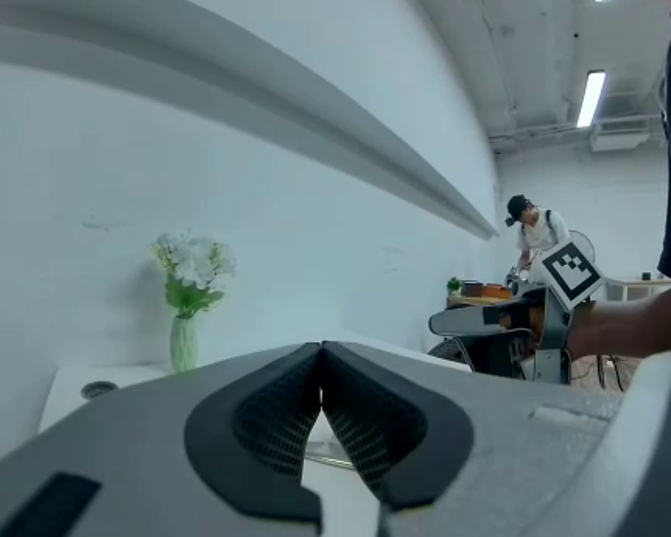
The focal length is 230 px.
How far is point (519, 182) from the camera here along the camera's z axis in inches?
140.44

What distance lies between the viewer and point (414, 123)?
36.79 inches

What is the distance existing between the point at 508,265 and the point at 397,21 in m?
4.303

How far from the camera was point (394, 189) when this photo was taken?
1.128 metres

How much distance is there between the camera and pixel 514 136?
10.408ft

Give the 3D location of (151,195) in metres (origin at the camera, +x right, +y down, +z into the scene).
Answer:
(-0.389, -0.140, 0.399)

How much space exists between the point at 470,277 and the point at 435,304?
1221 mm

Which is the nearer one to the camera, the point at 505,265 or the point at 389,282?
the point at 389,282

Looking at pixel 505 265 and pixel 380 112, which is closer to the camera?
pixel 380 112

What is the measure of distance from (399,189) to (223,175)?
92.2 cm

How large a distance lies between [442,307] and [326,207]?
1.450 meters

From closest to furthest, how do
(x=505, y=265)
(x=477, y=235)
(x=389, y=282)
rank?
(x=389, y=282)
(x=477, y=235)
(x=505, y=265)

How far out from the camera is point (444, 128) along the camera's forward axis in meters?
1.295

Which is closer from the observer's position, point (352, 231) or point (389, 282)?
point (352, 231)

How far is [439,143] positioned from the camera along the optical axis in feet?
3.952

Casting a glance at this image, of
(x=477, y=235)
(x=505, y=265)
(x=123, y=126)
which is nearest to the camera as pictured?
(x=123, y=126)

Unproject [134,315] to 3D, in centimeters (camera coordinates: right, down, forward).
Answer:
(-41.2, 11.6, 40.2)

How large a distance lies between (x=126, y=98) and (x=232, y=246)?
16.84 inches

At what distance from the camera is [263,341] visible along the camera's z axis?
2.124 ft

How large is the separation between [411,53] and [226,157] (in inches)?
49.62

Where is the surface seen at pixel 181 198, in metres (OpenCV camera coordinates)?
(-0.344, -0.145, 0.446)

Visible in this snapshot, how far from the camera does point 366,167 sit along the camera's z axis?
0.941 meters

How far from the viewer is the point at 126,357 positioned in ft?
1.288
